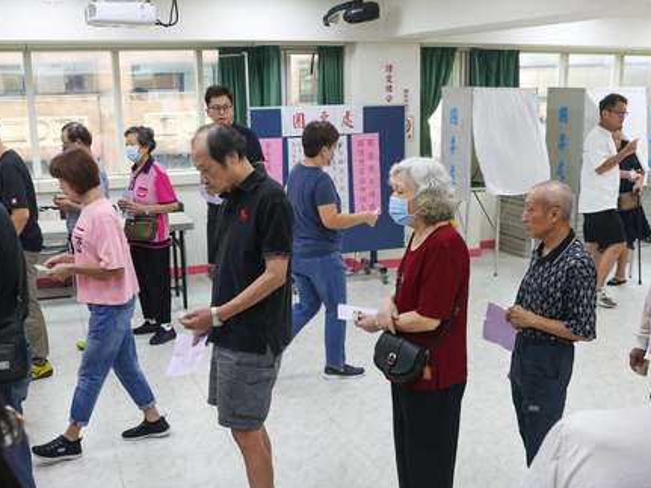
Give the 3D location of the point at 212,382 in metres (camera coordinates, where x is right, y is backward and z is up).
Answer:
(-0.41, -2.82, -0.51)

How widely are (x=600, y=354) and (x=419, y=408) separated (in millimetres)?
2980

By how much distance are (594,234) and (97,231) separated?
4.46 metres

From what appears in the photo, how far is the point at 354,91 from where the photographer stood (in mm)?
8057

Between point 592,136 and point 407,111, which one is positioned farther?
point 407,111

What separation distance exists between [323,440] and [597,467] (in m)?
2.92

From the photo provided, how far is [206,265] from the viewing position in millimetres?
8127

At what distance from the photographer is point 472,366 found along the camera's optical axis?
16.4 ft

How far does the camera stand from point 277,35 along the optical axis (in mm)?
7592

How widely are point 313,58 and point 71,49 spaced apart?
7.71ft

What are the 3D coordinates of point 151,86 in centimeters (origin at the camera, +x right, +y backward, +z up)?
(-175, -810, 158)

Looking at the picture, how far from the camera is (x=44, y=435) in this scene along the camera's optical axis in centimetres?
399

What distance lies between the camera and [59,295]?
6879 mm

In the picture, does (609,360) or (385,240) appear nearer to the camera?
(609,360)

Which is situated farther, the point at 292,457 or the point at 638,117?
the point at 638,117

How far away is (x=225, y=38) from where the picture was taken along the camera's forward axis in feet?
24.6

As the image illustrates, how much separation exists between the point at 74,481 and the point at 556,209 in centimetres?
241

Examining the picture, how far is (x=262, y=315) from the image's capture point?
2.67m

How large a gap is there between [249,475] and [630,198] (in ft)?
16.7

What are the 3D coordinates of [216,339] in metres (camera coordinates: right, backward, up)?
(-0.38, -2.70, -0.33)

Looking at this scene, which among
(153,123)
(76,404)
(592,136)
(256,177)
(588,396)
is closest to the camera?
(256,177)

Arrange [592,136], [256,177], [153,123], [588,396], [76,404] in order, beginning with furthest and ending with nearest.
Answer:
[153,123]
[592,136]
[588,396]
[76,404]
[256,177]

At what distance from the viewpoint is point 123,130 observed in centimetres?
800
